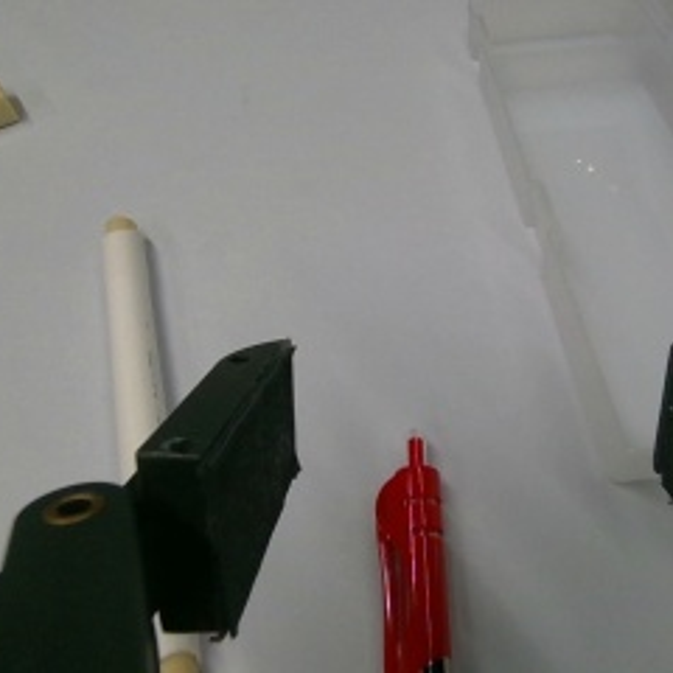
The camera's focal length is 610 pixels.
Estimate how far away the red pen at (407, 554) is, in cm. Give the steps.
Actual span: about 1.5 cm
Edges: (381, 556), (445, 552)
Span in the image = sqrt((445 - 381)^2 + (556 - 552)^2) = 64 px
Depth = focal length * actual span / span in the image = 610 * 1.5 / 64 = 14.3 cm
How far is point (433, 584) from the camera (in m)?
0.134
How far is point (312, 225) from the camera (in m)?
0.212
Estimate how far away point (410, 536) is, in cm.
14.0
